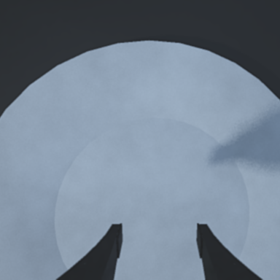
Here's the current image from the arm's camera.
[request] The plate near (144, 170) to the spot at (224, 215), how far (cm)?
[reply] 7.4 centimetres.
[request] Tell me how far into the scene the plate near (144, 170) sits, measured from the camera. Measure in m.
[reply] 0.215 metres.
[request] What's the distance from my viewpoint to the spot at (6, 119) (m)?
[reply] 0.195 metres.
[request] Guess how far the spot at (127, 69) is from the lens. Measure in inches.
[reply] 8.1 inches.
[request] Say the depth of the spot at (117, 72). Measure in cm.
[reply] 20.6 centimetres.
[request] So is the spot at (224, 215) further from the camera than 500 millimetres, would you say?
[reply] No.
